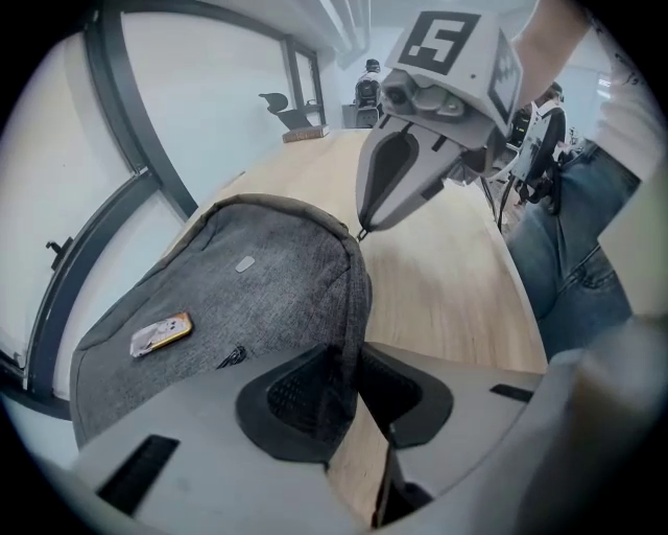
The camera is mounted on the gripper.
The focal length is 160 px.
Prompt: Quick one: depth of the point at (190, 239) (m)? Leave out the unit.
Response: 0.196

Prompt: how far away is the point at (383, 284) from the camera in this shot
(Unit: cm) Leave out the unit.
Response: 16.6

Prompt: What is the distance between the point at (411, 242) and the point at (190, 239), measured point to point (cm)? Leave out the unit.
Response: 33.2

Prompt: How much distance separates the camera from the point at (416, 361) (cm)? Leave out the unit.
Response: 7.3

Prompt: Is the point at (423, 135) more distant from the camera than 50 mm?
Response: yes

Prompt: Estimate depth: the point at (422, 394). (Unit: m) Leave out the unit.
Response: 0.049

